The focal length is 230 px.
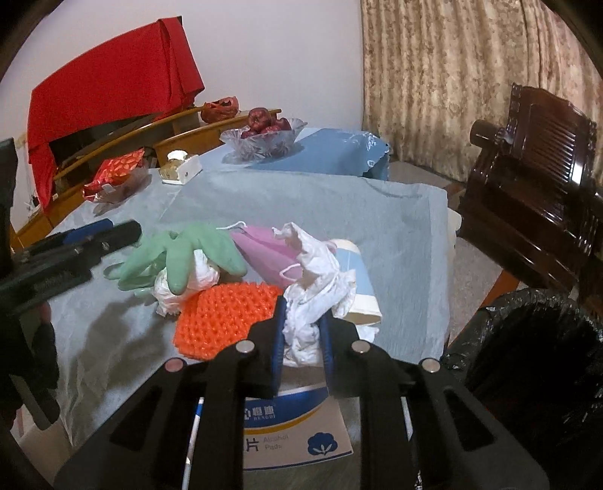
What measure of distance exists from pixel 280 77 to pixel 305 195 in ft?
5.72

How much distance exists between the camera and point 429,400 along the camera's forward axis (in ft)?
0.16

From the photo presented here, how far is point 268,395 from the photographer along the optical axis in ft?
0.21

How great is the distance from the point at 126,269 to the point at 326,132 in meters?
0.88

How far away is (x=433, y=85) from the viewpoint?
134.8 cm

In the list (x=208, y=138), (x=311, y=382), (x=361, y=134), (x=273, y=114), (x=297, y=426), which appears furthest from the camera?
(x=273, y=114)

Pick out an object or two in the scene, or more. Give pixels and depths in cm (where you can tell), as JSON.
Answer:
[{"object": "rolled paper sleeve", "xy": [358, 287]}, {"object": "black liner", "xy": [528, 358]}, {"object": "pink mask", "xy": [264, 249], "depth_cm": 25.5}, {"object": "alcohol-pad box", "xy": [298, 430], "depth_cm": 10.7}]

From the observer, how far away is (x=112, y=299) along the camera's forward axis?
0.808 ft

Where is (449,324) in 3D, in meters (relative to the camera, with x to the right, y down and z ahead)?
(0.135, 0.071, 0.172)

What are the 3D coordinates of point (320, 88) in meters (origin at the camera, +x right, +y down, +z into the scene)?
(0.163, -1.457, 1.755)

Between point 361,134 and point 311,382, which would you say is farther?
point 361,134

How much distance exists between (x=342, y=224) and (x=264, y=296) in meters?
0.18

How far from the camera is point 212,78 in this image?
126.6 cm

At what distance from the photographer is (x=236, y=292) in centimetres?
18.8

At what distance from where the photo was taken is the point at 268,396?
64 mm

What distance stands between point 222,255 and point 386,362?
164 millimetres

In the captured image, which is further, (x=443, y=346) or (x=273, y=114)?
(x=273, y=114)

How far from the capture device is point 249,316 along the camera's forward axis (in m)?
0.17
